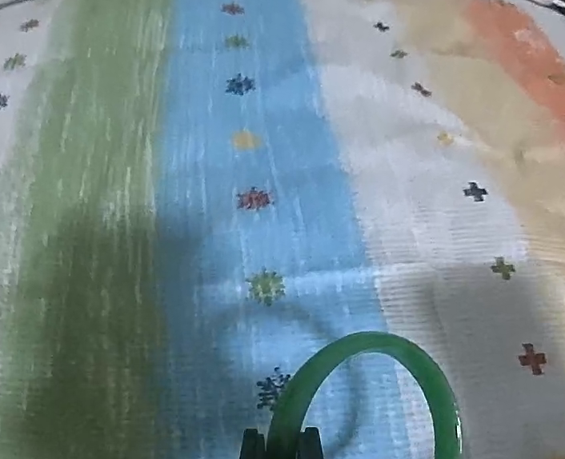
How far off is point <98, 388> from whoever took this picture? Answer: 212 mm
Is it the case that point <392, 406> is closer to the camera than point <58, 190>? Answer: Yes
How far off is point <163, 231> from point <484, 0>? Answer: 498 mm
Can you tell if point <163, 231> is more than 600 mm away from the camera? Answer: No
